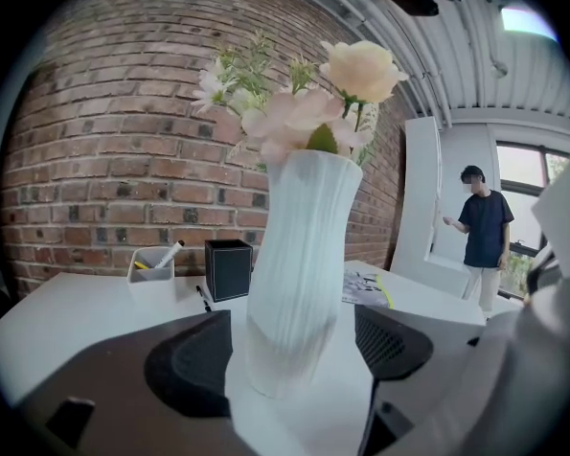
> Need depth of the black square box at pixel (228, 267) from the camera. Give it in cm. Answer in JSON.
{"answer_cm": 27.6}
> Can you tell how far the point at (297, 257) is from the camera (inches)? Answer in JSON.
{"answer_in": 3.6}
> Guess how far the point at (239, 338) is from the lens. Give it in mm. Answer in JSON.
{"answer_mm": 191}
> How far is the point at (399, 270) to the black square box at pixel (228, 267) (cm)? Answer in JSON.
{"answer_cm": 122.6}
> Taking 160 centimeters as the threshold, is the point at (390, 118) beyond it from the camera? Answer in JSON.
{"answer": false}
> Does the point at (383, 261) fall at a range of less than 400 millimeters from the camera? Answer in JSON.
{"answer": false}
